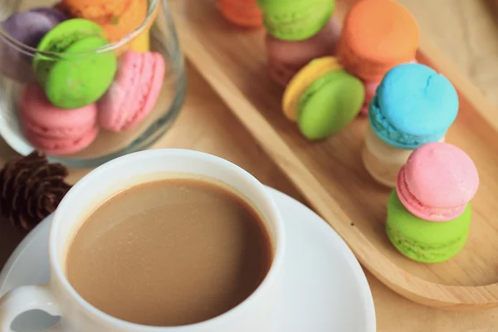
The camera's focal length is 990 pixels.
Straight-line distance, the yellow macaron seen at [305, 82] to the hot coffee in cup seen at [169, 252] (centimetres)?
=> 13.8 centimetres
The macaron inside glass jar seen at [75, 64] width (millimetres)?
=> 39 millimetres
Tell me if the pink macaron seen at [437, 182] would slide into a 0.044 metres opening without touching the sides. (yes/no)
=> Yes
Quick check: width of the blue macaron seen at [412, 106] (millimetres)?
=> 39 millimetres
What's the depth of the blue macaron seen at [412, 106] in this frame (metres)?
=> 0.425 metres
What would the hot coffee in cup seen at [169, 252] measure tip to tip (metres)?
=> 0.074 metres
